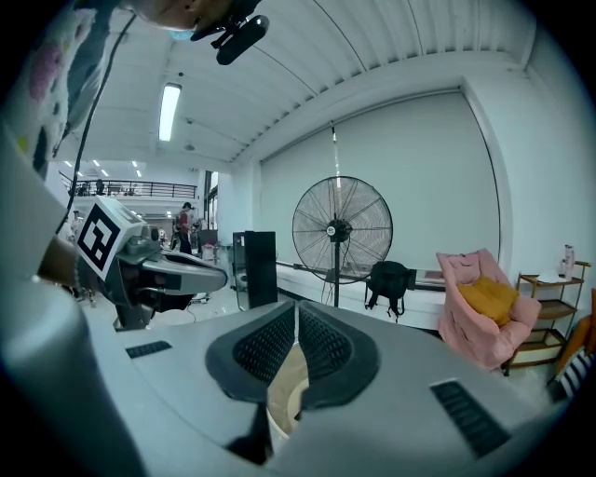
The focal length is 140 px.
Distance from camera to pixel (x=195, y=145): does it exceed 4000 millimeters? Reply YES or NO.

NO

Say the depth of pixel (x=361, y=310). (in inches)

Roughly 53.7 inches.

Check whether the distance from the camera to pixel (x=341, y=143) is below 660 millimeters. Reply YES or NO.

NO

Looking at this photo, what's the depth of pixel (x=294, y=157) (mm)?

Somewhere near 2214 millimeters.

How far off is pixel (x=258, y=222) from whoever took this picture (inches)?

Pixel (x=258, y=222) sits about 113.5 inches away.

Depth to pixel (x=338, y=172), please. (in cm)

Its depth is about 171.4 centimeters.

